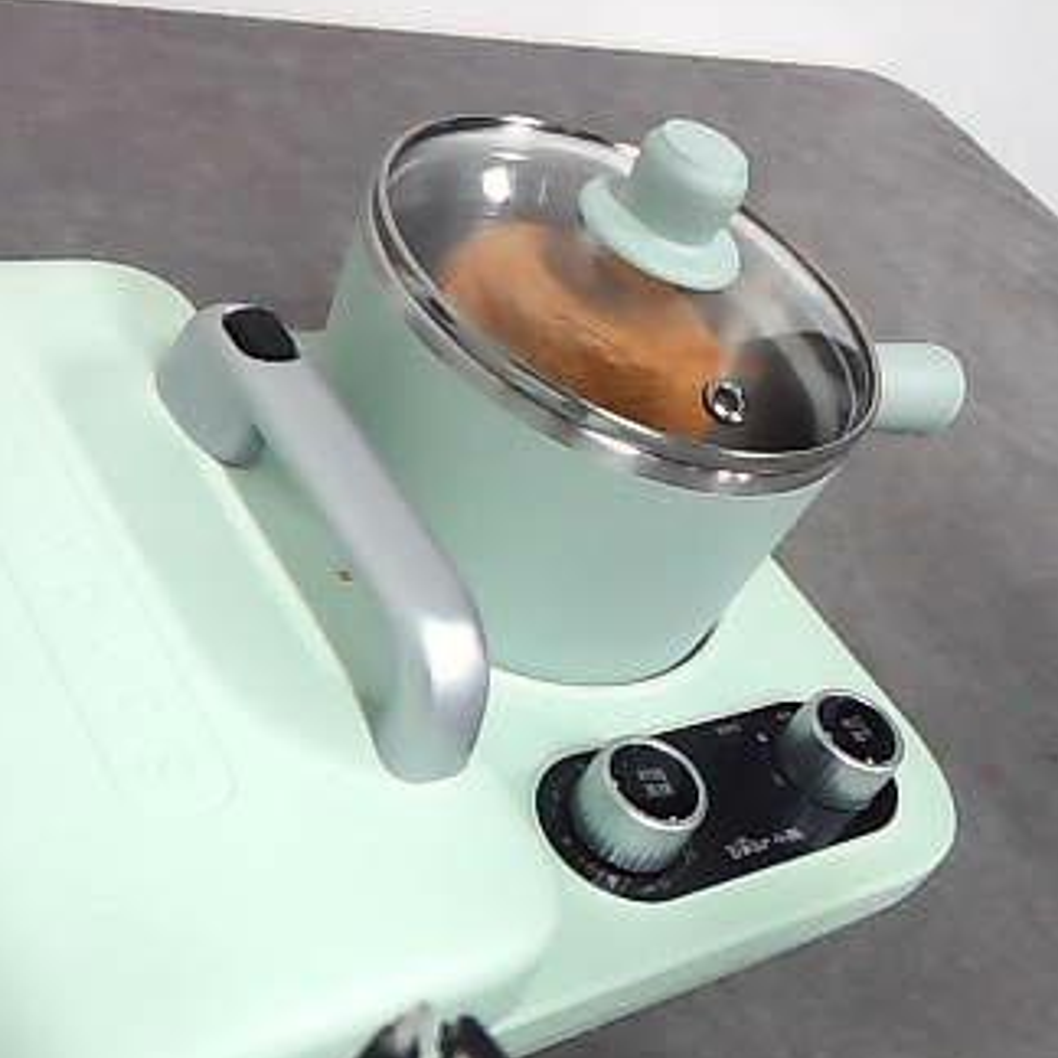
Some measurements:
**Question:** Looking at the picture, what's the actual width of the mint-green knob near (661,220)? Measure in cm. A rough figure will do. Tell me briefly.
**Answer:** For the mint-green knob near (661,220), the width is 4cm.

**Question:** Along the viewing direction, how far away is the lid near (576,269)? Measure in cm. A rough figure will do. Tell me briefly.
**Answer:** The lid near (576,269) appears at a camera distance of 43cm.

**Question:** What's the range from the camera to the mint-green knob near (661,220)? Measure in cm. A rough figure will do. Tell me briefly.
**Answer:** The estimated depth of the mint-green knob near (661,220) from the camera is 41cm.

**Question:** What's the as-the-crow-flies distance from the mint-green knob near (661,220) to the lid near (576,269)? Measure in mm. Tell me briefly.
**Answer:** The distance of the mint-green knob near (661,220) from the lid near (576,269) is about 31mm.

